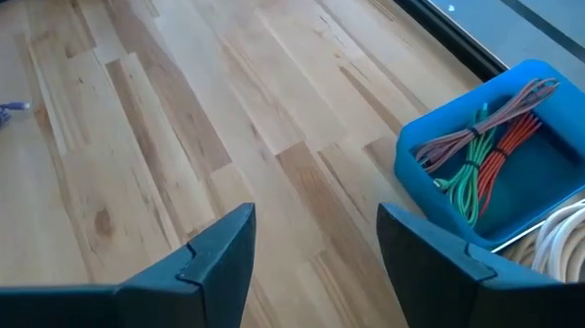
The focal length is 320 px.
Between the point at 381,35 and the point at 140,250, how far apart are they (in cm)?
40.7

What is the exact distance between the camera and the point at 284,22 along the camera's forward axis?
1.514ft

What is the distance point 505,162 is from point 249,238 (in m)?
0.35

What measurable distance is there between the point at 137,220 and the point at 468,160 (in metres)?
0.35

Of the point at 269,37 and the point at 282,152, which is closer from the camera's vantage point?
the point at 282,152

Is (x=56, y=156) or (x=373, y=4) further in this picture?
(x=373, y=4)

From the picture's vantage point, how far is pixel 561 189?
0.33m

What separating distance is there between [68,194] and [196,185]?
5.87 inches

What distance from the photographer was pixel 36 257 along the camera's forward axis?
33.4 cm

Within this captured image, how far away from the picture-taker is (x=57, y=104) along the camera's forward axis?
1.368 feet

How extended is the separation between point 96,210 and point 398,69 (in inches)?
15.89

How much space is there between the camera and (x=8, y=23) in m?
0.49

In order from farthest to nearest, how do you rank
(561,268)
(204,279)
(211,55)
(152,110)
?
(211,55)
(152,110)
(561,268)
(204,279)

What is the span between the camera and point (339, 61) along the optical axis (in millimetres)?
426

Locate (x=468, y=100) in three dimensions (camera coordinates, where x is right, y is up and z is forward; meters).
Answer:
(0.177, 0.064, 0.318)

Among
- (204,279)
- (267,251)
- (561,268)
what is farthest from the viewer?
(267,251)

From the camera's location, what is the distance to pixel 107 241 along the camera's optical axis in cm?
33.8

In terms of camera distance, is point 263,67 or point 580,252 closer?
point 580,252

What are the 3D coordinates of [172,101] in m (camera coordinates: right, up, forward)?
(-0.155, 0.081, 0.410)

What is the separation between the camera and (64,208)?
13.99 inches

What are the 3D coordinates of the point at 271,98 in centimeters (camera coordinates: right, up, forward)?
(-2.6, 8.3, 40.5)

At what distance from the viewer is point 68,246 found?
33.7 cm

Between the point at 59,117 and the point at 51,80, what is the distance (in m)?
0.07
